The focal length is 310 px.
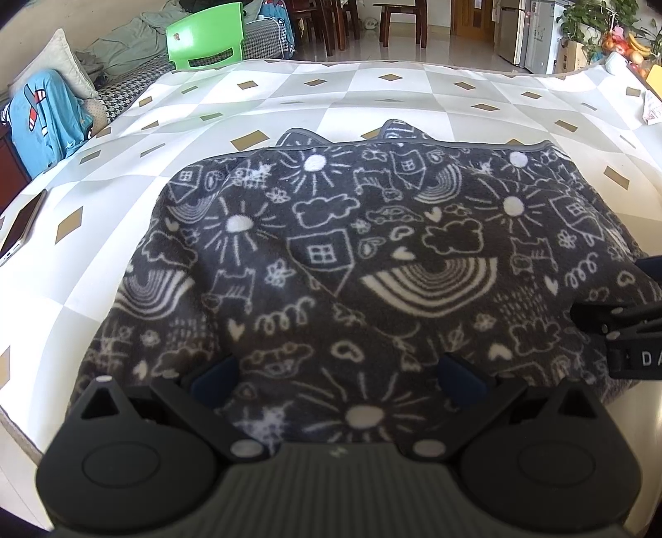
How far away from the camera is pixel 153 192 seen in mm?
286

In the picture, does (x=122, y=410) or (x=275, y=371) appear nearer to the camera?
(x=122, y=410)

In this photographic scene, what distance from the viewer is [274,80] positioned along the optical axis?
0.630 metres

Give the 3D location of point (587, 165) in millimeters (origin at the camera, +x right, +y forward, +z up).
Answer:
(331, 287, 160)

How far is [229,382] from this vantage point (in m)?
0.127

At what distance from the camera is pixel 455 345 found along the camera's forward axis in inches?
5.74

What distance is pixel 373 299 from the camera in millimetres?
165

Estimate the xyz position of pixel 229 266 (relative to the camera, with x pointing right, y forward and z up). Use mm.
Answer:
(-66, 179, 11)

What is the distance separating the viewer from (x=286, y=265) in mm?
176

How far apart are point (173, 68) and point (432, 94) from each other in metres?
0.870

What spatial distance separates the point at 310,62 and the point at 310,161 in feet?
2.287

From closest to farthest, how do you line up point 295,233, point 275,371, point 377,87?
point 275,371 < point 295,233 < point 377,87

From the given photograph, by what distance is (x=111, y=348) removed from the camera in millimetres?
139

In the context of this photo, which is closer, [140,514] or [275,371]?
[140,514]

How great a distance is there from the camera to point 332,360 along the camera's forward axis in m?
0.140

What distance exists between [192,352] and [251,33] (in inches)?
66.93

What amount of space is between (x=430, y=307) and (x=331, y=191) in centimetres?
11.3

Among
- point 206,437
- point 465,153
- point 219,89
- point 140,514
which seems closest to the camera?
point 140,514

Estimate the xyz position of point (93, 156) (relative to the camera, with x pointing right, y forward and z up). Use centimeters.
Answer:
(-44.3, 39.0, 23.4)

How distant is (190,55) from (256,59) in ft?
0.862

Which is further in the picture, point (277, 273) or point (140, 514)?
point (277, 273)

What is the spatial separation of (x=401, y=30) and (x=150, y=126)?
11.793 ft

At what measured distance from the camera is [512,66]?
5.844 ft
